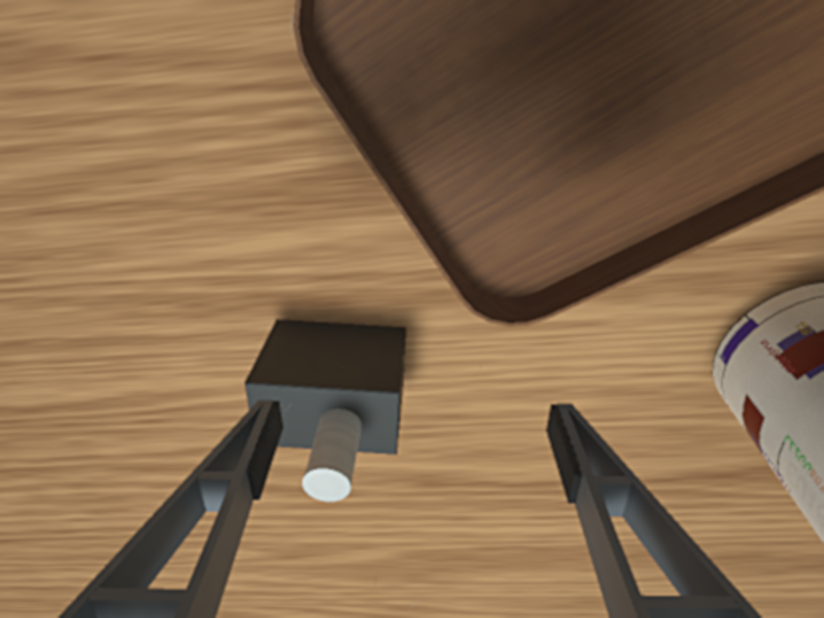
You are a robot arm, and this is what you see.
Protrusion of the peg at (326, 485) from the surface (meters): 0.030
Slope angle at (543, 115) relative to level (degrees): 0
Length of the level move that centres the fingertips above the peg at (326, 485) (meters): 0.076
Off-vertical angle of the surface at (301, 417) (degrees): 90
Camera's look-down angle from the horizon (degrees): 58
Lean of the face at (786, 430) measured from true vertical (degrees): 0
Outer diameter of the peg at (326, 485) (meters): 0.017
